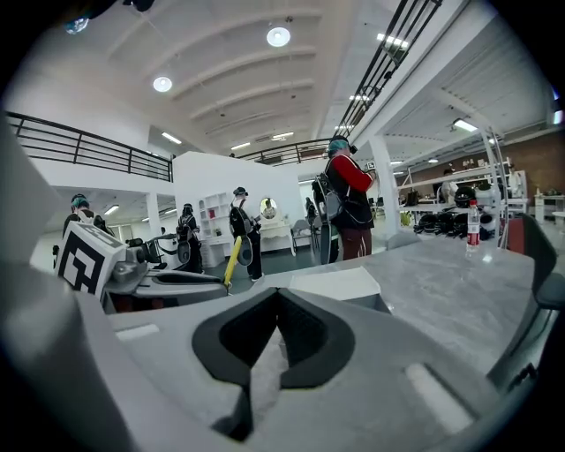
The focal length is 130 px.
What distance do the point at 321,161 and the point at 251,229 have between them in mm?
3964

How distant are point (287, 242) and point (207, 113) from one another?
6.302 m

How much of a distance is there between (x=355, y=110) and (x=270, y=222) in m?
4.048

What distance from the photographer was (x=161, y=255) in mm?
2333

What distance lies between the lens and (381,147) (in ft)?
7.175

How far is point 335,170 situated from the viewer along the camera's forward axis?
1.017m

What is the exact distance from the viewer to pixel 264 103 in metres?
4.538

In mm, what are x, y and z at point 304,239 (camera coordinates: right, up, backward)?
(592, -410, -3372)

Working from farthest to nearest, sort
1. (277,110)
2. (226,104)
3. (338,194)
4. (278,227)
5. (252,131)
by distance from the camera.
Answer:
(252,131) → (277,110) → (226,104) → (278,227) → (338,194)

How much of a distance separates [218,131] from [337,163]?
7195mm

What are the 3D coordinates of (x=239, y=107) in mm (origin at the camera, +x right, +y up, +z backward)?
(-1760, 4970, -4486)

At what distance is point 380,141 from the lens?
7.143 feet

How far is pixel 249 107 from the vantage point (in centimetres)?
460.8

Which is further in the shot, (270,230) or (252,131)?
(252,131)

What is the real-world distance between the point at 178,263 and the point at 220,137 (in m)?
6.545

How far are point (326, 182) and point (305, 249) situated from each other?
246.4cm

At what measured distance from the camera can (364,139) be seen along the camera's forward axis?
2551 millimetres

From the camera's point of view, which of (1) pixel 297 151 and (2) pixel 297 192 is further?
(1) pixel 297 151

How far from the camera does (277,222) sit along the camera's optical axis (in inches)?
125.28

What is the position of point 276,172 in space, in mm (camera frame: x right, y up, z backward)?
(-112, 1349, -3384)

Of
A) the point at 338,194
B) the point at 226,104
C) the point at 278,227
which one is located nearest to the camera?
the point at 338,194

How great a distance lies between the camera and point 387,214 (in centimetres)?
242.6

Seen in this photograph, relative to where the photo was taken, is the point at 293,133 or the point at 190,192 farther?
the point at 293,133
